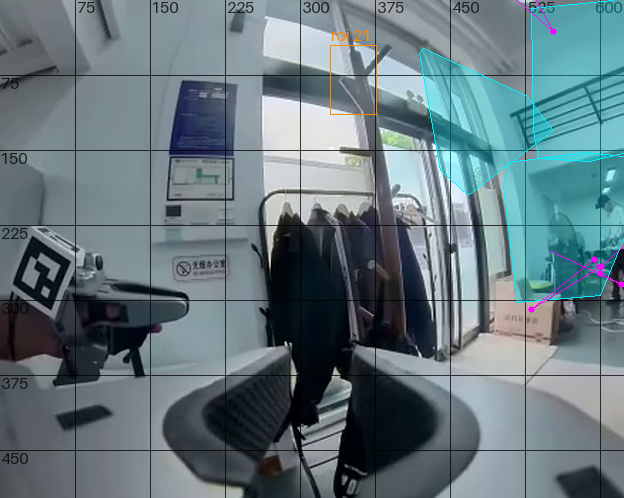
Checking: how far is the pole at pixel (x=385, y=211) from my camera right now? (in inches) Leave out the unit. 16.6
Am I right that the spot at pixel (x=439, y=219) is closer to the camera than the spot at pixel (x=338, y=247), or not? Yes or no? No
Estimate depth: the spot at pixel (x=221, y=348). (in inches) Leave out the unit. 35.0
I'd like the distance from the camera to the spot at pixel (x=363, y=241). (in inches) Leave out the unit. 35.9
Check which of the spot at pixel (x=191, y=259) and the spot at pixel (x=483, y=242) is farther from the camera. spot at pixel (x=483, y=242)
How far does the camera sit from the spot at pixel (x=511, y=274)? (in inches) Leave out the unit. 100.3
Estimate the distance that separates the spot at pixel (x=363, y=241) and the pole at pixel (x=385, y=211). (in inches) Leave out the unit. 19.5
